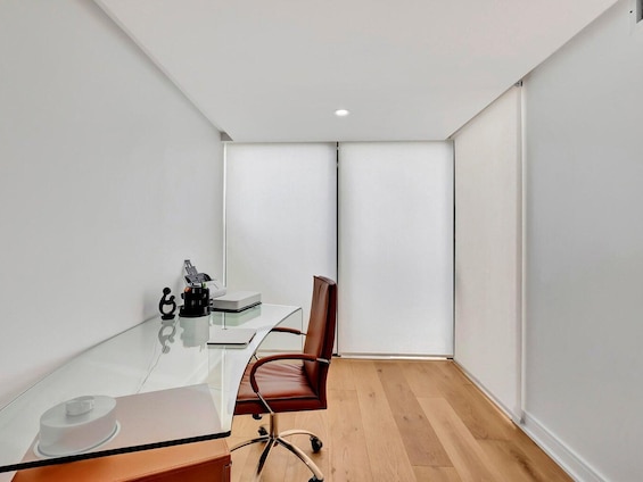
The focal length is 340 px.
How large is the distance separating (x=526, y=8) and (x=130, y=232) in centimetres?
229

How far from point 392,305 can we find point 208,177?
7.80 feet

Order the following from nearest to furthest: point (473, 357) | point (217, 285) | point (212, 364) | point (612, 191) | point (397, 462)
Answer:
point (212, 364)
point (612, 191)
point (397, 462)
point (217, 285)
point (473, 357)

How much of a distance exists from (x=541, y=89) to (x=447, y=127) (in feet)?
3.68

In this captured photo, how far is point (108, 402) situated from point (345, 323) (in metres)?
3.04

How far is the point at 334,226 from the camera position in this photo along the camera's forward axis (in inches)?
153

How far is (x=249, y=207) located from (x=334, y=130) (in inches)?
50.4

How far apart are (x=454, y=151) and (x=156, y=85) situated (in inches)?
119

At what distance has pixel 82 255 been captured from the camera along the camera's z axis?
1551 millimetres

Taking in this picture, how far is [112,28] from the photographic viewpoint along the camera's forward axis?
179cm

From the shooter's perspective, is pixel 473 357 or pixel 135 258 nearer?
pixel 135 258

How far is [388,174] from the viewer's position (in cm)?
389

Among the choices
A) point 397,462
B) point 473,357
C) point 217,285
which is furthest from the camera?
point 473,357

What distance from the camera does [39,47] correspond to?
130 cm

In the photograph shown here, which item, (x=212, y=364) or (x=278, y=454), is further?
(x=278, y=454)

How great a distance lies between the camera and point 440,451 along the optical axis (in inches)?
88.0

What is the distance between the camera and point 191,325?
209 centimetres

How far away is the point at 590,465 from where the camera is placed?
6.17 feet

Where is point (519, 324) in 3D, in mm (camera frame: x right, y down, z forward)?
(1420, 601, 2537)

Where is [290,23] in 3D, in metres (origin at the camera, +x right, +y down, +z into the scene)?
(-0.15, -1.07, 1.68)

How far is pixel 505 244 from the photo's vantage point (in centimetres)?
274

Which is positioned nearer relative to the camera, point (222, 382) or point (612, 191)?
point (222, 382)

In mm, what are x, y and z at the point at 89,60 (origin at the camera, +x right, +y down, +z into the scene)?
(-1109, -860, 1599)
